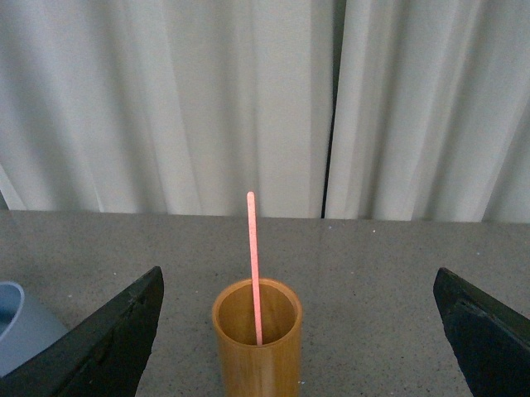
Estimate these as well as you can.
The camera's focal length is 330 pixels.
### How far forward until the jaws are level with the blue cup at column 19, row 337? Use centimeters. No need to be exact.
Roughly 11 cm.

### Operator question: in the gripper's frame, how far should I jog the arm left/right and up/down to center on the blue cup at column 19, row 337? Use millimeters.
To center the blue cup at column 19, row 337 on the tool axis, the gripper moves 220 mm left and 171 mm down.

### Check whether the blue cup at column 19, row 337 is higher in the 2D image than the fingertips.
No.

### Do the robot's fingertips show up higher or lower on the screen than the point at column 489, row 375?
The robot's fingertips are higher in the photo.

